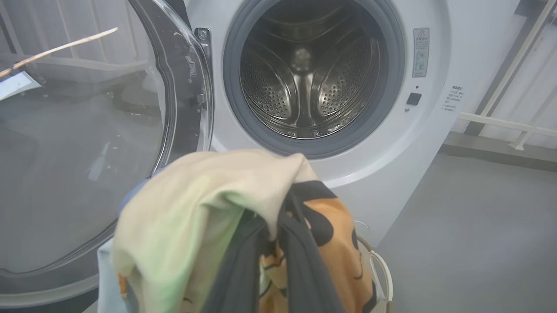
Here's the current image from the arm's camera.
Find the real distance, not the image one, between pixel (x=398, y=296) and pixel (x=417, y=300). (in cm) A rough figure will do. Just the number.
5
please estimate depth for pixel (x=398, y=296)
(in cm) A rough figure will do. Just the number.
52
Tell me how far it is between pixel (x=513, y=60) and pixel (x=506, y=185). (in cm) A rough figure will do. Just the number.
67
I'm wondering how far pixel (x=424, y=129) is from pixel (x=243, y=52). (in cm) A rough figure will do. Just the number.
36
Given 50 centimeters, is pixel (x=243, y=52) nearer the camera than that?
Yes
